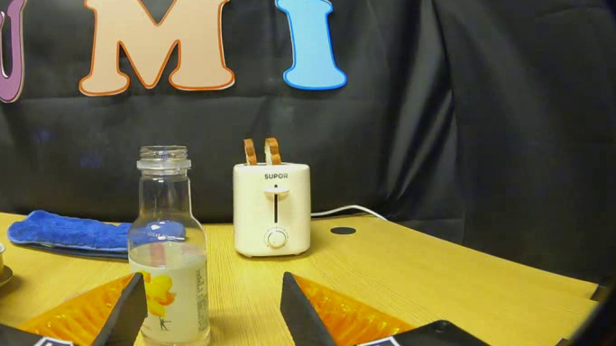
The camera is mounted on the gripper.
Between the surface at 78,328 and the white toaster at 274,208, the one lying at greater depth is the white toaster at 274,208.
